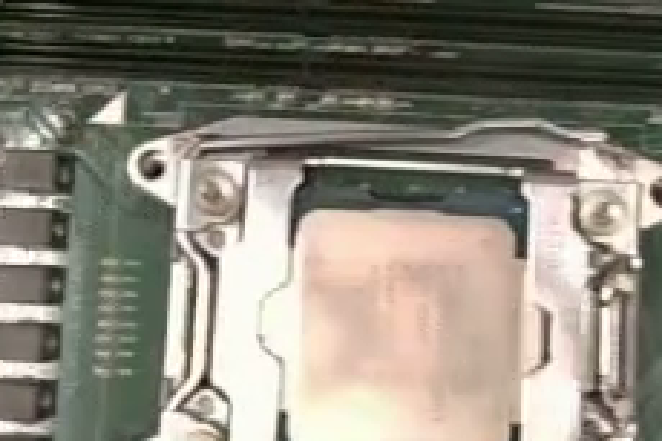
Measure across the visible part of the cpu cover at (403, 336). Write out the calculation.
Physical size ≈ 8.3 cm
Opposite edges: (168, 332), (637, 341)
Size in pixels = √((637 - 168)² + (341 - 332)²) = 469 px
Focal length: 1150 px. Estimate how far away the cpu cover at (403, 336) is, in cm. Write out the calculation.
Distance = focal length · physical size / size in pixels = 1150 · 8.3 / 469 = 20.4 cm
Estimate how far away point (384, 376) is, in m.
0.198
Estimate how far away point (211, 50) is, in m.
0.212
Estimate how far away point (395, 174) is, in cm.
20.7
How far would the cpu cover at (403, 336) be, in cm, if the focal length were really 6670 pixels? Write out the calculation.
Distance = focal length · physical size / size in pixels = 6670 · 8.3 / 469 = 118.0 cm
